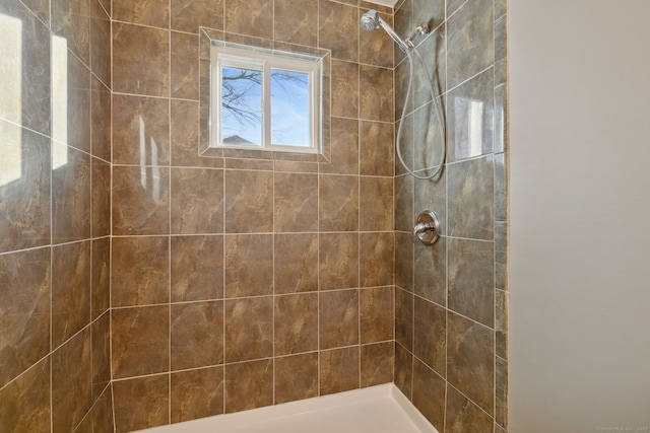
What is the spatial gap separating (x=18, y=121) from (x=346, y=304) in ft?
5.41

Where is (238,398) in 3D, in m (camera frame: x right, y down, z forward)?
(-0.49, 1.03, 1.62)

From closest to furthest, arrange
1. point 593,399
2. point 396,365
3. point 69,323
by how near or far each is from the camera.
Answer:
point 593,399 < point 69,323 < point 396,365

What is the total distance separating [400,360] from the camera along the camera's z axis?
1.83m

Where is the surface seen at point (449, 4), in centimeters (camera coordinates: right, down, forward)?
(61, -104, 139)

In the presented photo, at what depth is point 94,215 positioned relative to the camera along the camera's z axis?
4.20ft

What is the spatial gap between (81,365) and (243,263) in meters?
0.78

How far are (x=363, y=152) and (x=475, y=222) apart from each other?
86 centimetres

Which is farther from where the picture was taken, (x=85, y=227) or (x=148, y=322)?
(x=148, y=322)

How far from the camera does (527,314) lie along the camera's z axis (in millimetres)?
1012

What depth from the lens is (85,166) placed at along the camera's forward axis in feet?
3.92

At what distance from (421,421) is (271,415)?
0.85 metres

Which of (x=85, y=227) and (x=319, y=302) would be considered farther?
(x=319, y=302)

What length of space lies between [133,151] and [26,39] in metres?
0.68

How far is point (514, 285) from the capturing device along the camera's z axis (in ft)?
3.48

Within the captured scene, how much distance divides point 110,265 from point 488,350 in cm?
181

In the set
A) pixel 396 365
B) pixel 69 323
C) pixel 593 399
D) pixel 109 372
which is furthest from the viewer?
pixel 396 365

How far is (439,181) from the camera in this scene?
1.47 m

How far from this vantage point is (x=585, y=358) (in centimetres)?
83

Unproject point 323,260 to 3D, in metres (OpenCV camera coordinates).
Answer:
(-0.01, 0.27, 1.77)

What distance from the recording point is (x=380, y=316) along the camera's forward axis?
6.18 ft

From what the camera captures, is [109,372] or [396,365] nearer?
[109,372]

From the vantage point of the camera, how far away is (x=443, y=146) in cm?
141
